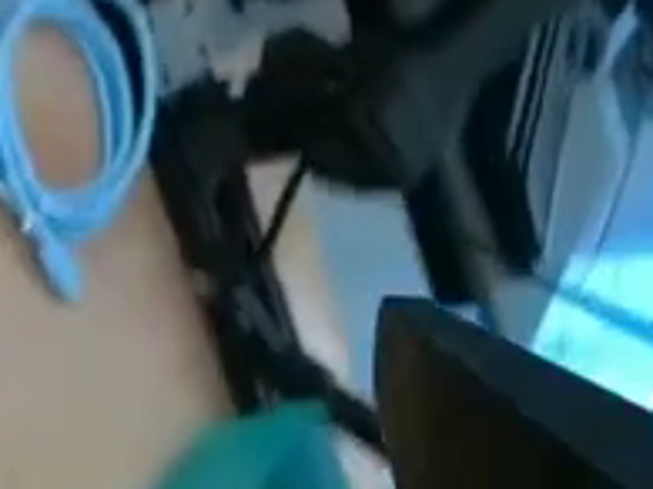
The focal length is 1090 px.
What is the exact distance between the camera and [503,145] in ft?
3.237

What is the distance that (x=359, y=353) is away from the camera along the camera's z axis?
84.5 centimetres

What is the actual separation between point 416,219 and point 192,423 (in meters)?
0.405

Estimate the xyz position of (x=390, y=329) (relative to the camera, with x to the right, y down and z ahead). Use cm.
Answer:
(0.5, 0.8, 10.8)

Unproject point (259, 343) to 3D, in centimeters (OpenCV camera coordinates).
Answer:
(-4.4, 6.1, 69.0)

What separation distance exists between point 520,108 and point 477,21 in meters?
0.380

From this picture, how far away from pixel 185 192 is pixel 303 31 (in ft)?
0.394

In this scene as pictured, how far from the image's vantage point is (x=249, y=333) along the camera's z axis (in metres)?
0.688

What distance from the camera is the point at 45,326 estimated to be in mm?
537

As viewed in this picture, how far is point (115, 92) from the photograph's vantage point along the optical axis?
602mm

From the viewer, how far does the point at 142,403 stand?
0.608 metres

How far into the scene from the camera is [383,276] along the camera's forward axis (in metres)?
0.913

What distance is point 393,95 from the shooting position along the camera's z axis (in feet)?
2.027

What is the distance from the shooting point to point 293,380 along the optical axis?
2.281 ft

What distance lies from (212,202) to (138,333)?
3.80 inches

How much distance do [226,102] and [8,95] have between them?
0.172m

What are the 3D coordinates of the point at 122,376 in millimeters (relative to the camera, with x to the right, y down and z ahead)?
(-112, 73, 594)
